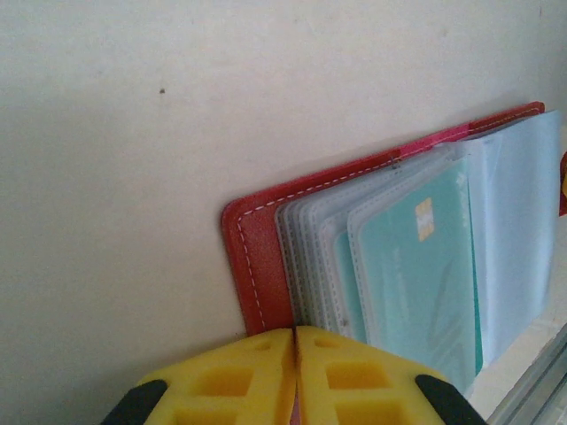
the teal strip near x=351, y=290 depth (from camera) = 88 millimeters
pixel x=550, y=88 distance from viewpoint = 168 millimeters
front-most of pixel x=535, y=110, pixel x=69, y=155 = pixel x=69, y=155
pixel x=363, y=309 observed depth = 92 millimeters
depth gap pixel x=349, y=106 vs pixel x=106, y=177 = 31 millimeters
